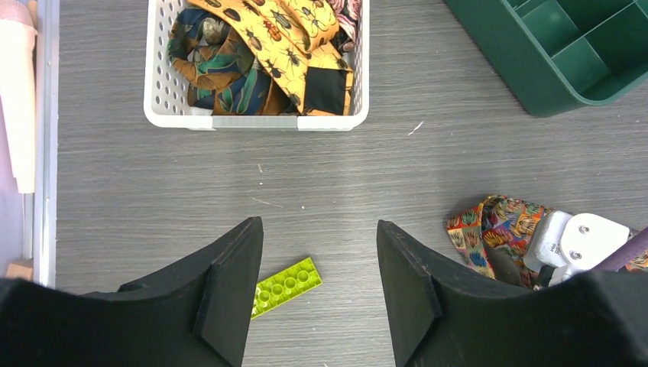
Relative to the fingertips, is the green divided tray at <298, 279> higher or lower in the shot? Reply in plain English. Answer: In the shot, the green divided tray at <298, 279> appears lower than the fingertips.
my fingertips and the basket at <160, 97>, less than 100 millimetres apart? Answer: no
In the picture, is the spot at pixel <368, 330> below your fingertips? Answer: Yes.
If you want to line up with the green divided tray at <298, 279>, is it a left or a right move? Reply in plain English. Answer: With the gripper as reference, the green divided tray at <298, 279> sits to the left.
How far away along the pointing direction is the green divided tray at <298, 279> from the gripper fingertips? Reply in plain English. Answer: The gripper's remaining advance to be level with the green divided tray at <298, 279> is 72 millimetres.
